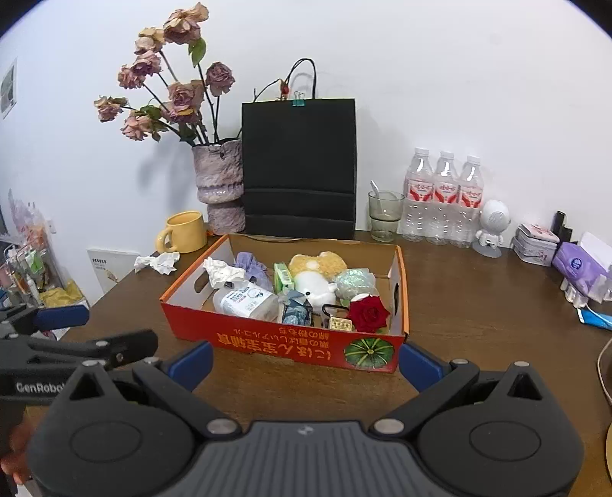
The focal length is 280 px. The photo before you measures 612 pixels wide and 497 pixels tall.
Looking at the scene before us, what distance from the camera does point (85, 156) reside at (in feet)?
2.72

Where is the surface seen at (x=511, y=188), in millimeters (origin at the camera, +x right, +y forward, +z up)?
(521, 564, 222)

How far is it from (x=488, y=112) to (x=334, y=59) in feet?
1.26

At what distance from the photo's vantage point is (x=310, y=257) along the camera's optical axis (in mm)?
484

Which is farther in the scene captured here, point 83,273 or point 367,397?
point 83,273

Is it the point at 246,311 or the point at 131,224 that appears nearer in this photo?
the point at 246,311

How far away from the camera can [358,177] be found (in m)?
0.67

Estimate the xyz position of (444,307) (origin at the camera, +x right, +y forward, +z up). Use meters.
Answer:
(0.237, 0.450, -0.055)

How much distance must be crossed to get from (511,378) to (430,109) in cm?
66.0

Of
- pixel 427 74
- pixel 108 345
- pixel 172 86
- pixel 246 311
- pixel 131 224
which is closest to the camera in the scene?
pixel 108 345

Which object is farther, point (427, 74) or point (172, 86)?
point (427, 74)

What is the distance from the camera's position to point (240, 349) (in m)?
0.38

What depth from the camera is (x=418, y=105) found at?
0.54 meters

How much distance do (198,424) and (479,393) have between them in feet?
0.27

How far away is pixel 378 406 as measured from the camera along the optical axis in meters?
0.30

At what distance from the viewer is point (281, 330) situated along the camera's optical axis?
0.33m

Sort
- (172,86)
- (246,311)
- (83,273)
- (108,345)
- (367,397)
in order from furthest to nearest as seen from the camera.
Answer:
1. (83,273)
2. (172,86)
3. (246,311)
4. (367,397)
5. (108,345)

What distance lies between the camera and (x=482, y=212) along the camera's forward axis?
577mm

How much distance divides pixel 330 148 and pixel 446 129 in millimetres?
291

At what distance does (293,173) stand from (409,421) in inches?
23.30

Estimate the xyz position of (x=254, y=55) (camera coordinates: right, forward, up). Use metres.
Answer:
(-0.132, 0.549, 0.552)

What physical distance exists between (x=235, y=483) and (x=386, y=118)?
27.45 inches

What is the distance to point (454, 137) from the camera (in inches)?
21.57
